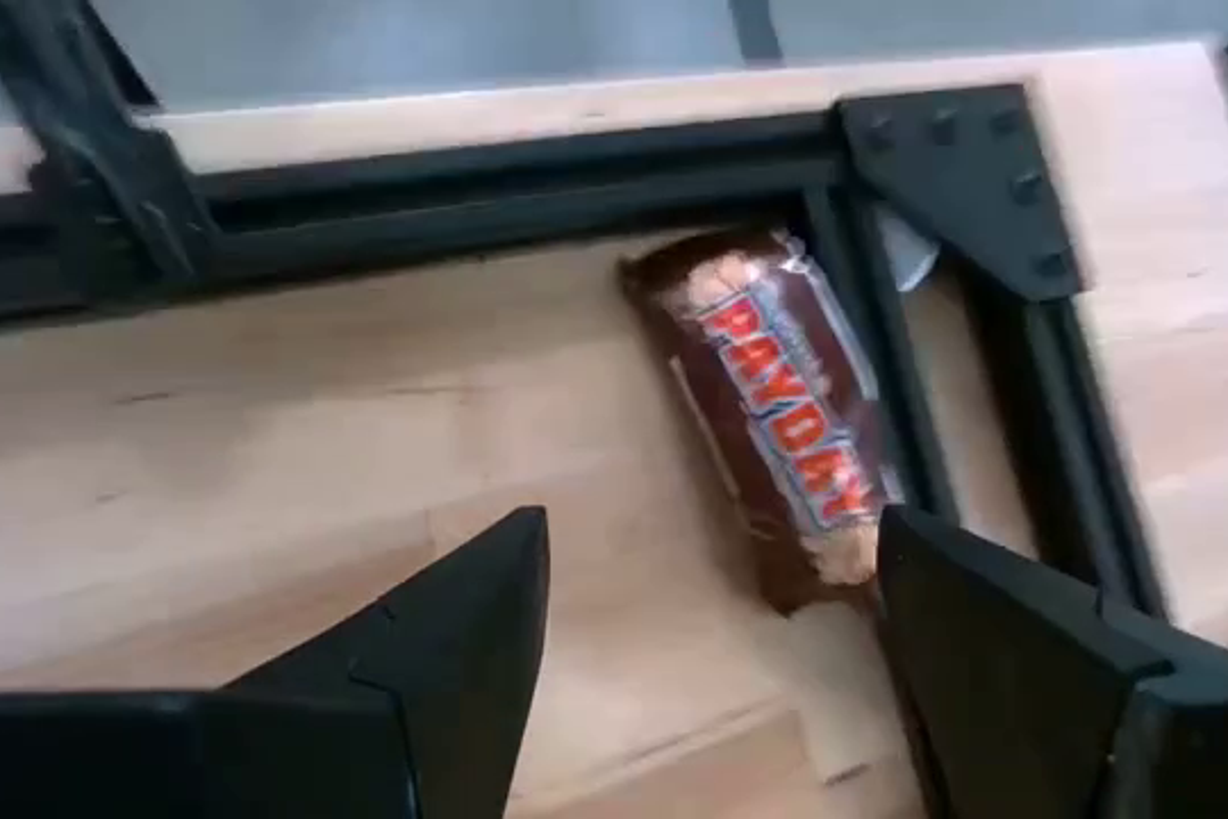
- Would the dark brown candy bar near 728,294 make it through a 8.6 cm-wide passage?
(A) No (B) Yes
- (B)
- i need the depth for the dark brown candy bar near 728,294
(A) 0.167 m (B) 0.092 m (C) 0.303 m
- (A)
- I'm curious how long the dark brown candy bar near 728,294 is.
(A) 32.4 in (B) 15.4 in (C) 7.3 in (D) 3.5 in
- (D)
